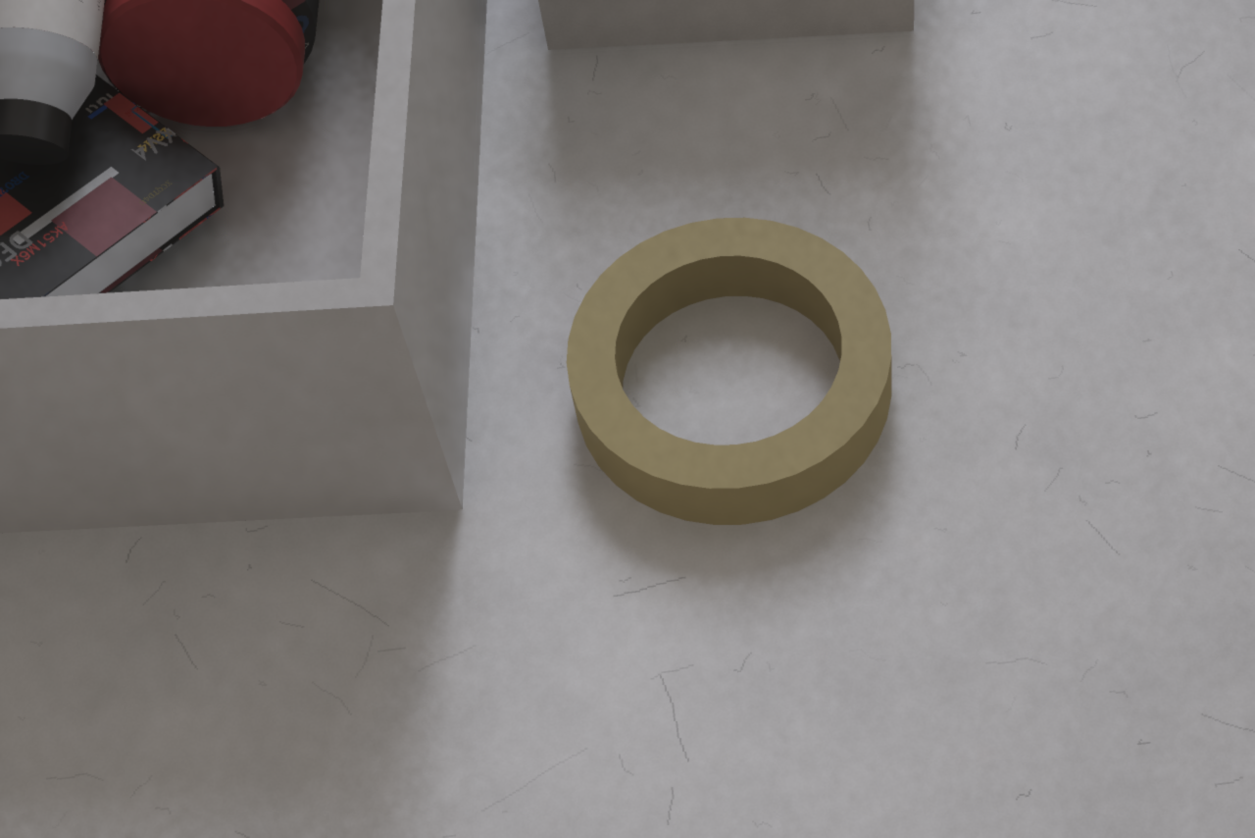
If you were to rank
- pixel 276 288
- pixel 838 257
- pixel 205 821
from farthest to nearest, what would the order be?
pixel 838 257 → pixel 205 821 → pixel 276 288

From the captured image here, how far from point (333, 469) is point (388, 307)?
0.096 metres

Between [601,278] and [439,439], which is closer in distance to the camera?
[439,439]

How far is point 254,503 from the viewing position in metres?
0.732

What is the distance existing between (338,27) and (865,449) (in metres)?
0.283

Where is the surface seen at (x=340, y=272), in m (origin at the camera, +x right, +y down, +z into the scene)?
(-0.104, -0.053, 0.790)

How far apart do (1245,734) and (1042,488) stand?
104mm

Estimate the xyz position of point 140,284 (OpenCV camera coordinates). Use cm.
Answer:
(-17.7, -4.9, 79.7)

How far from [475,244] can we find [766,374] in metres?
0.121

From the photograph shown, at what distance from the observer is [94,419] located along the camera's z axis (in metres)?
0.687

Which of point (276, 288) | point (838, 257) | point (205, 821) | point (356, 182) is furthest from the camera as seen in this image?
point (356, 182)

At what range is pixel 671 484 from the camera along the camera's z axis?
27.81 inches

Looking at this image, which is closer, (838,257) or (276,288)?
(276,288)

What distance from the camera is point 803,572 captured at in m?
0.709

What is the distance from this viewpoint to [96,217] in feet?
2.515

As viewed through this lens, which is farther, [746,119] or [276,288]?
[746,119]

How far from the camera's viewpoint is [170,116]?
82.1cm

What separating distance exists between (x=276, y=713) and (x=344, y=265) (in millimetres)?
175

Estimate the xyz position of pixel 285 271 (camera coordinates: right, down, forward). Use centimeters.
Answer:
(-12.4, -5.4, 79.3)

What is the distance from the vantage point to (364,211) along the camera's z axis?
2.638ft

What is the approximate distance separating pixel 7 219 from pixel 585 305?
8.08 inches

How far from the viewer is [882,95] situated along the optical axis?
2.662 ft

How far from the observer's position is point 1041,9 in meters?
0.825
